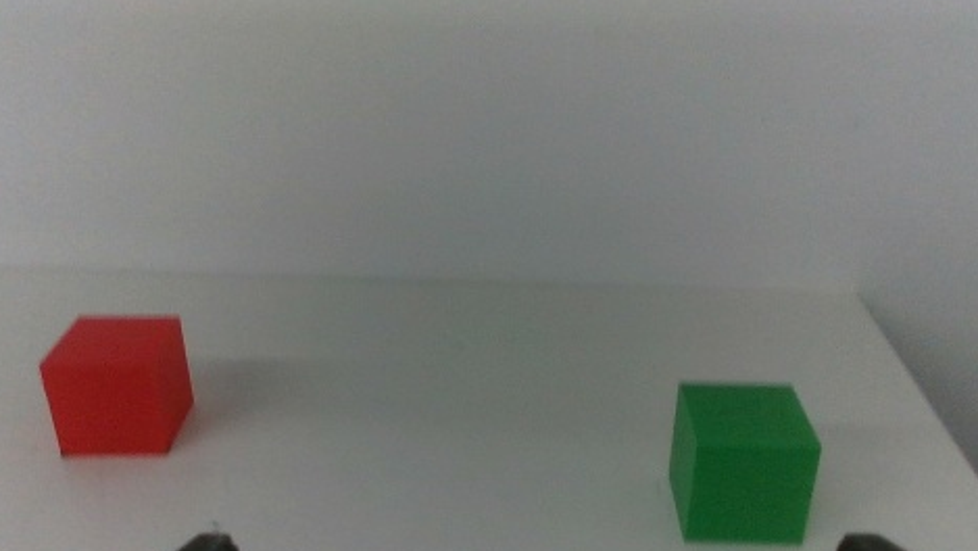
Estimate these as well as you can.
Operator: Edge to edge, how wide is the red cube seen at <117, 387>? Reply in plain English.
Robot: The true width of the red cube seen at <117, 387> is 0.071 metres.
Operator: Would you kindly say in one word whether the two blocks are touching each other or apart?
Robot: Apart
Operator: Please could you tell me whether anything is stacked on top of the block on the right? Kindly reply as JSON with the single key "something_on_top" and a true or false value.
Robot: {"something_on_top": false}
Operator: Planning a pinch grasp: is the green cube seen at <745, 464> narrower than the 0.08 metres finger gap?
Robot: Yes
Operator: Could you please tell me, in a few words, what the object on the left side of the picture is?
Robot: A red cube
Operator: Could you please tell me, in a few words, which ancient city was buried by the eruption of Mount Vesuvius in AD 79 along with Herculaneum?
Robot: The Roman city of Pompeii
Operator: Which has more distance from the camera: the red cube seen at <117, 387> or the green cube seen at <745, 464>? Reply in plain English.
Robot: Measured from the camera, the farther of the green cube seen at <745, 464> and the red cube seen at <117, 387> is the red cube.
